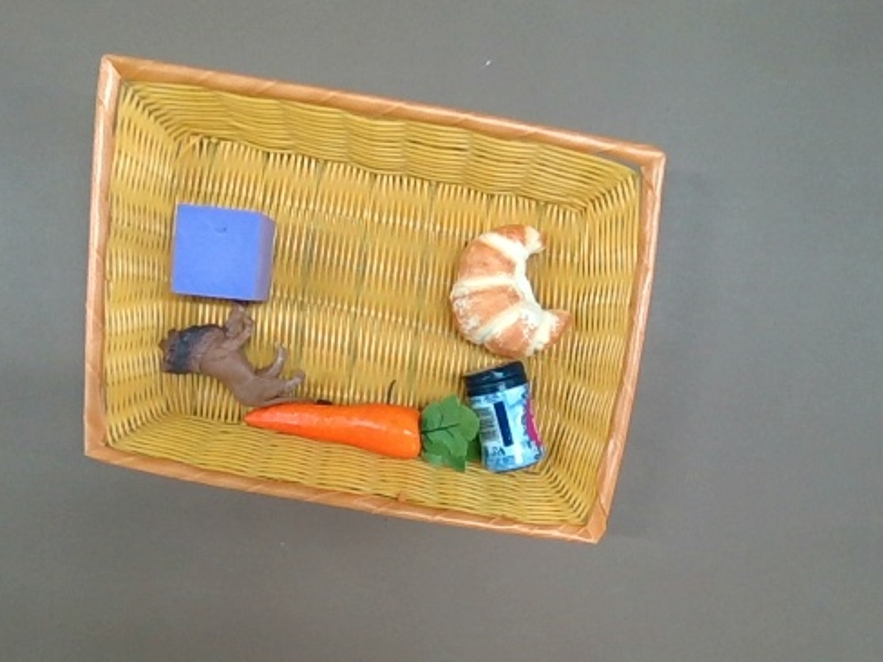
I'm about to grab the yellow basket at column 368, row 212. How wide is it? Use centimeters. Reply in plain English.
I'd put it at 39.9 cm.

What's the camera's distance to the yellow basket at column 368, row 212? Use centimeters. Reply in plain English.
Close to 55.1 cm.

